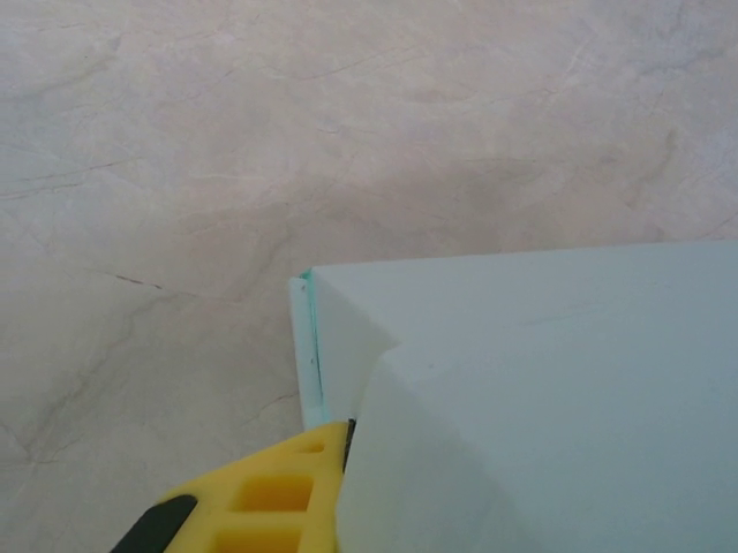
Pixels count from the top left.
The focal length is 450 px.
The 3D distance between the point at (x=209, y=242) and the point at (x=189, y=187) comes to thirty millimetres.
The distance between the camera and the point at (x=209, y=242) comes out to one hundred ninety-four millimetres.
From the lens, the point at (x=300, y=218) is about two hundred ten millimetres away.
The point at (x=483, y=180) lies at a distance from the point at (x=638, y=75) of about one hundred ninety-one millimetres.
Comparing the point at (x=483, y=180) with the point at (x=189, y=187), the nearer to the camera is the point at (x=189, y=187).
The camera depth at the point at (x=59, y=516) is one hundred forty-one millimetres.
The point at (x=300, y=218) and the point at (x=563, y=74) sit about two hundred twenty-seven millimetres from each other.
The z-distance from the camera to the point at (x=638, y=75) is three hundred thirty-four millimetres.
